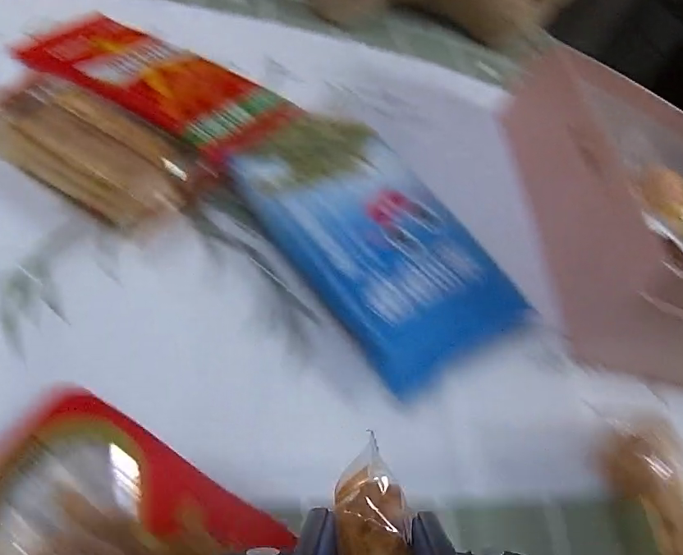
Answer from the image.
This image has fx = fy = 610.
> How far is pixel column 50, row 248 from where the picture was taken?
(A) 12 in
(B) 8 in
(C) 19 in
B
> Estimate the camera's range to pixel column 33, row 515.
(A) 8 in
(B) 2 in
(C) 5 in
(D) 4 in
C
> Give me the range from the camera to pixel column 192, row 202.
(A) 9 in
(B) 19 in
(C) 13 in
A
> How far is pixel column 2, row 163 from pixel column 192, row 202?
(A) 5 in
(B) 3 in
(C) 9 in
B
> Pixel column 50, row 248 to pixel column 33, row 515, how far?
(A) 4 in
(B) 3 in
A
> How far is pixel column 348, row 444 from pixel column 575, row 95?
(A) 9 in
(B) 5 in
(C) 18 in
(D) 34 in
A
> Does pixel column 348, row 444 fall at a range of less than 4 in from the camera?
(A) No
(B) Yes
A
> Is pixel column 520, row 144 farther from the camera than pixel column 2, row 163, or is it the other way around?
(A) pixel column 520, row 144
(B) pixel column 2, row 163
A
